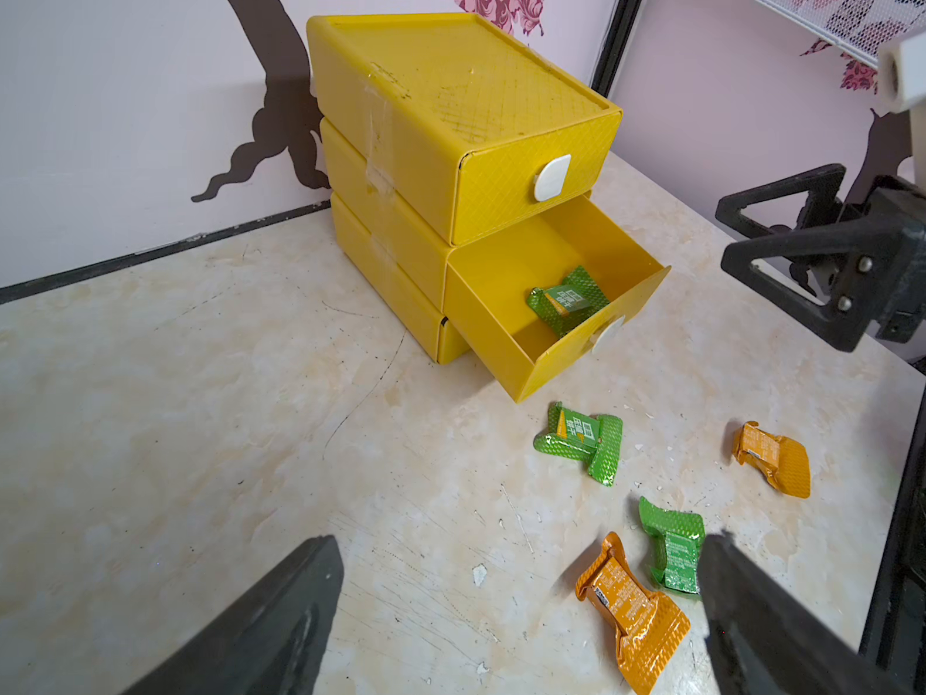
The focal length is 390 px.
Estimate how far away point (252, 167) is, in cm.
47.3
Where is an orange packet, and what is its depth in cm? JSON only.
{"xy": [644, 614], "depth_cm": 30.5}
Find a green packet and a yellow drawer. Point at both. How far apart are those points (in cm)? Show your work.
Green packet: pixel (582, 438), depth ≈ 37.9 cm
Yellow drawer: pixel (433, 331), depth ≈ 37.2 cm
Offset in the image plane ≈ 17.2 cm
Depth offset = 37.9 − 37.2 = 0.7 cm
Distance = √(offset in the image plane² + depth offset²) = √(17.2² + 0.7²) = 17.2 cm
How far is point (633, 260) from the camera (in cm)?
39.7
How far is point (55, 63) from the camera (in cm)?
32.9
